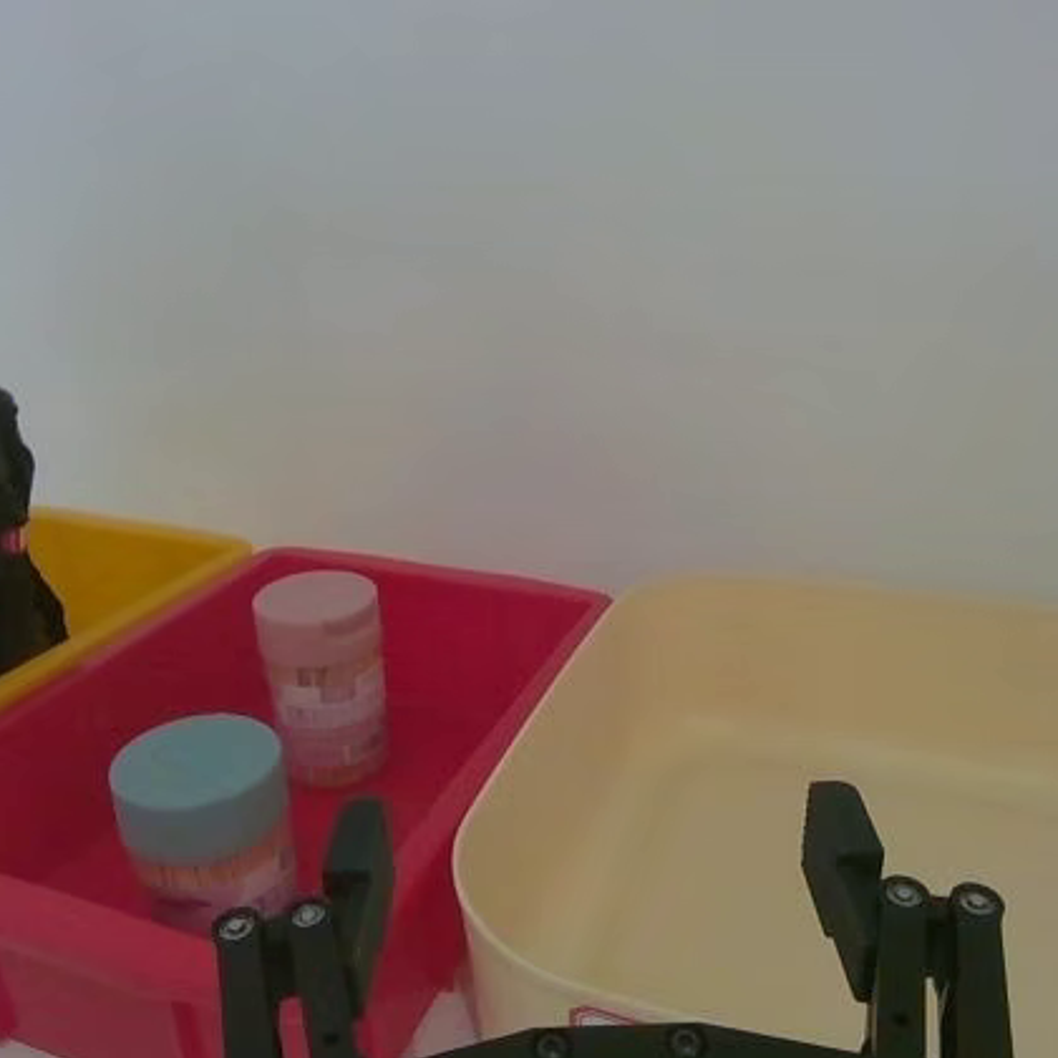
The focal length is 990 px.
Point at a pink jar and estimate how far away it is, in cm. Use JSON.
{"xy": [316, 618], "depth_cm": 38.4}
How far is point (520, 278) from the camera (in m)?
0.473
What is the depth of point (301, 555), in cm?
47.1
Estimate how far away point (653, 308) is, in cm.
45.4
